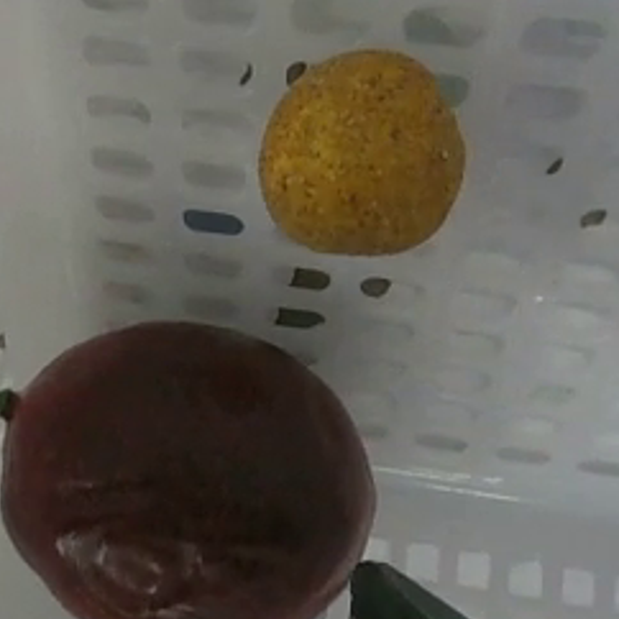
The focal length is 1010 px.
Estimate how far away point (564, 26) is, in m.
0.135
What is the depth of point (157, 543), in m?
0.158
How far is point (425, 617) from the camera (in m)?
0.117
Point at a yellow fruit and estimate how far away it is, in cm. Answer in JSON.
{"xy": [361, 164], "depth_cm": 13.3}
